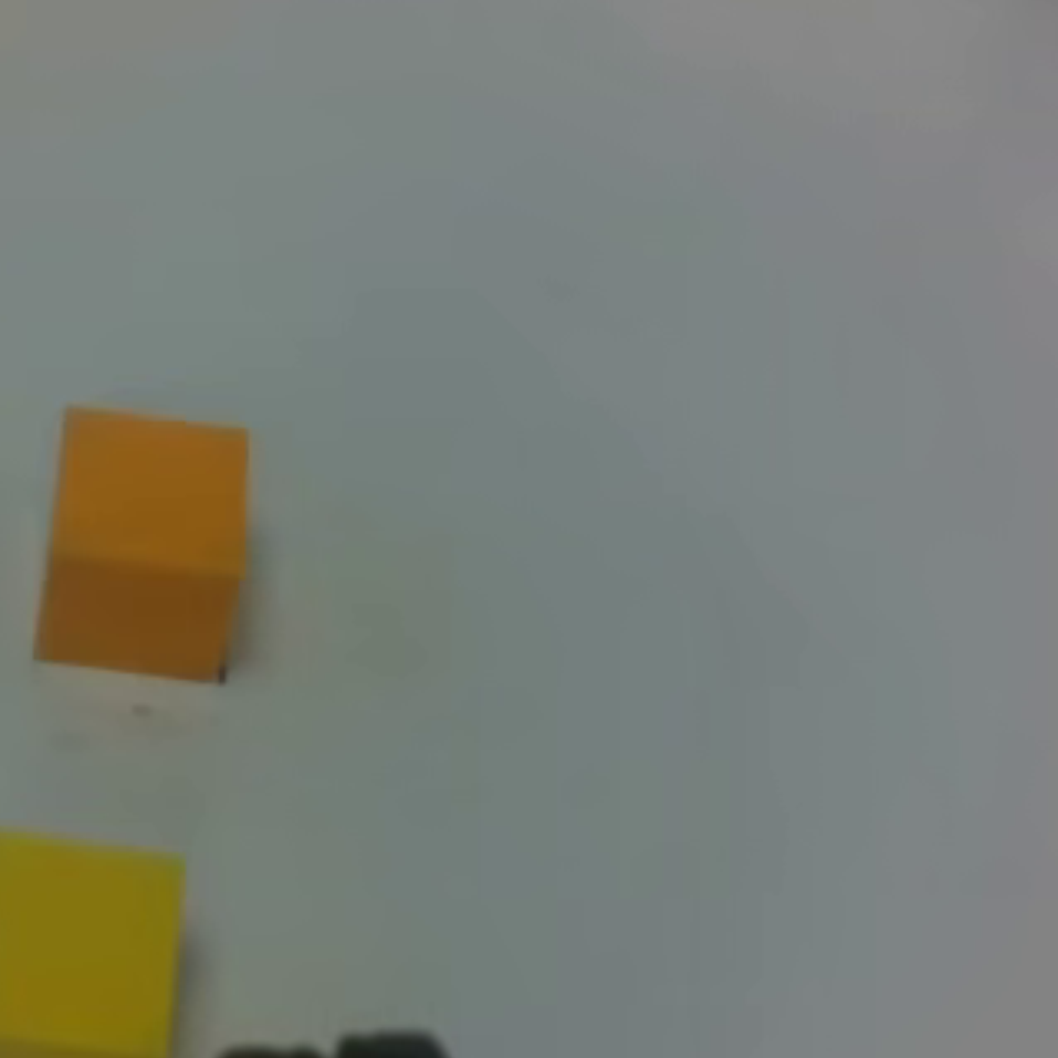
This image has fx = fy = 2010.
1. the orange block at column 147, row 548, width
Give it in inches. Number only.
1.6
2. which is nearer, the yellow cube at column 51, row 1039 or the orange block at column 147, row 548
yellow cube
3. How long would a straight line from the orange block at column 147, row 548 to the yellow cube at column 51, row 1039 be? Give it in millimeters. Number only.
110
